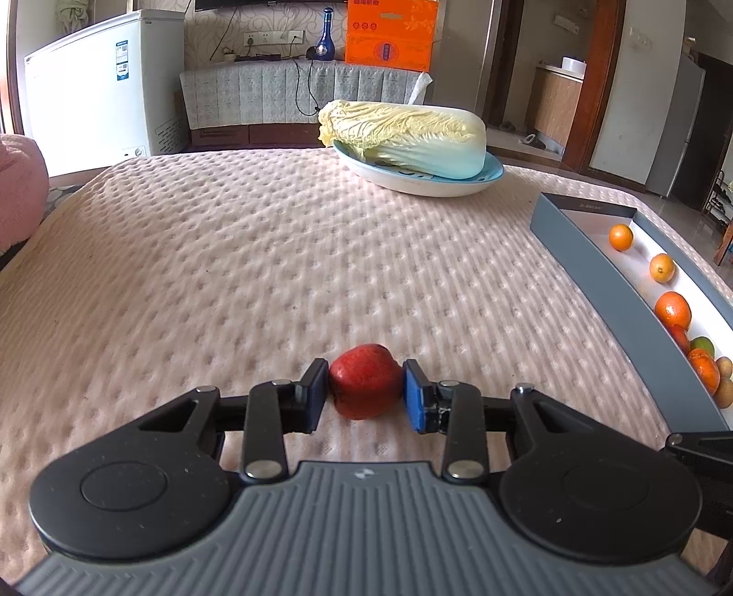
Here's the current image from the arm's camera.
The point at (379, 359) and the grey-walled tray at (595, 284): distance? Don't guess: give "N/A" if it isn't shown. Roughly 200 mm in a straight line.
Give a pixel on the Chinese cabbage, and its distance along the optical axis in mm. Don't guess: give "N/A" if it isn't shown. (407, 133), 338 mm
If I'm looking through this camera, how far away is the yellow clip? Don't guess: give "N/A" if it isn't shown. N/A
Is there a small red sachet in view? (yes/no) No
